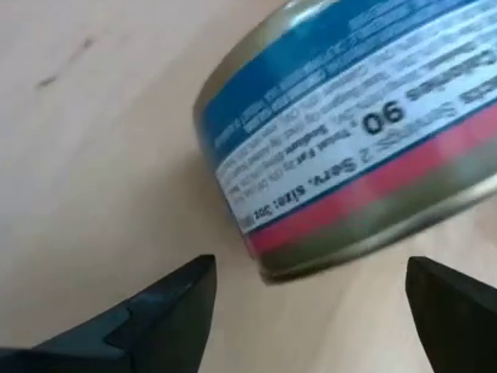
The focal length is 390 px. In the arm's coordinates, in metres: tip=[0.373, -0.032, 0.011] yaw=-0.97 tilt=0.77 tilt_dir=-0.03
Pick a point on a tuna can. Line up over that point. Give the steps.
Tuna can: pixel (397, 95)
Spot straight below the gripper: (270, 274)
Gap right in the picture ≈ -0.019 m, after correcting for the viewing angle (in raw pixels, the point is right of the landing spot)
Gap up in the picture ≈ 0.022 m
Picture right, in the arm's axes = (cos(yaw), sin(yaw)) = (cos(-0.97), sin(-0.97)) = (0.565, -0.825)
Picture up, in the arm's axes = (-sin(yaw), cos(yaw)) = (0.825, 0.565)
Move = gap right · picture right + gap up · picture up = -0.019 · (0.565, -0.825) + 0.022 · (0.825, 0.565) = (0.007, 0.028) m
New position = tip + move = (0.373, -0.032) + (0.007, 0.028) = (0.380, -0.004) m
Length of the move = √(0.007² + 0.028²) = 0.029 m
Lined up already (within 0.02 m)? 0.029 ≥ 0.02, so no
